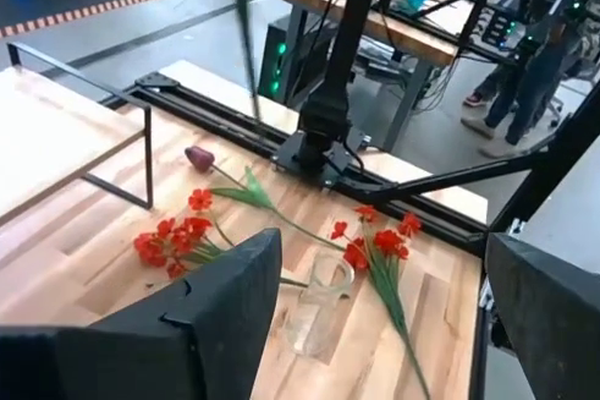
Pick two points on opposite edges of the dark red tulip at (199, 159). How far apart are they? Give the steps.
True size ≈ 5.1 cm
Endpoints: (185, 152), (212, 166)
Size in pixels = √((212 − 185)² + (166 − 152)²) = 30 px
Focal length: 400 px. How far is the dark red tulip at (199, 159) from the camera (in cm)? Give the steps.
Depth = focal length × true size ÷ size in pixels = 400 × 5.1 ÷ 30 = 68.0 cm
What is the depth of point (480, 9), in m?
1.53
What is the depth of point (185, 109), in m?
0.77
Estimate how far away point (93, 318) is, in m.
0.45
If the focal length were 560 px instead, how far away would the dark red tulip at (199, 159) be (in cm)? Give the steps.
Depth = focal length × true size ÷ size in pixels = 560 × 5.1 ÷ 30 = 95.2 cm
